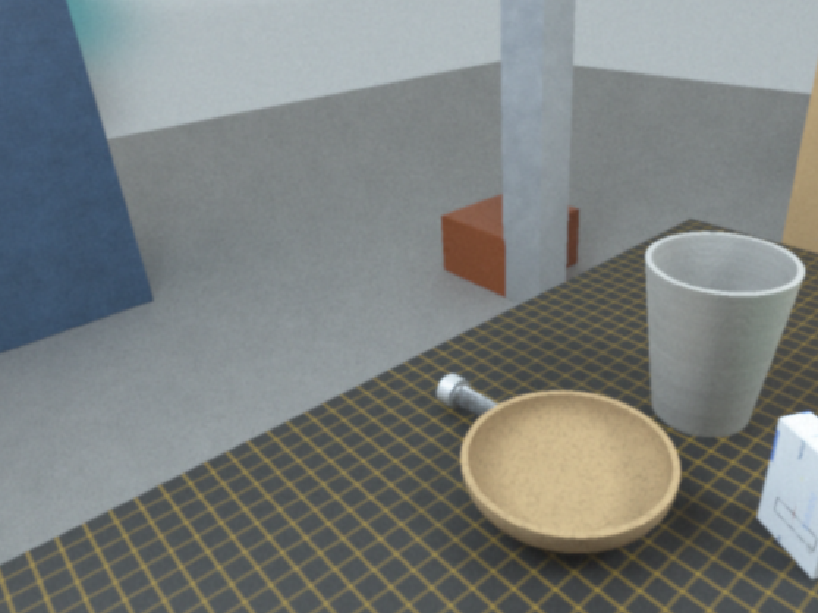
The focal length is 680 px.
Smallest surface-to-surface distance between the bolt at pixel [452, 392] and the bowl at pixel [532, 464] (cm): 1
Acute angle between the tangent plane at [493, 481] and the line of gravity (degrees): 60
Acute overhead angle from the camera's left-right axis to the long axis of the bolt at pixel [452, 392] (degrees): 49
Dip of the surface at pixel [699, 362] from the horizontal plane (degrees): 83
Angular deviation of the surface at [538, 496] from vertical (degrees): 90
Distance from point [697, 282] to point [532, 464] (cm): 14
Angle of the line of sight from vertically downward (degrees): 62
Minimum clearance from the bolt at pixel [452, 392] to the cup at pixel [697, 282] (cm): 8
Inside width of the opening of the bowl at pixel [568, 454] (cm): 10
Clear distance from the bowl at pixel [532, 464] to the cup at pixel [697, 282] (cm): 3
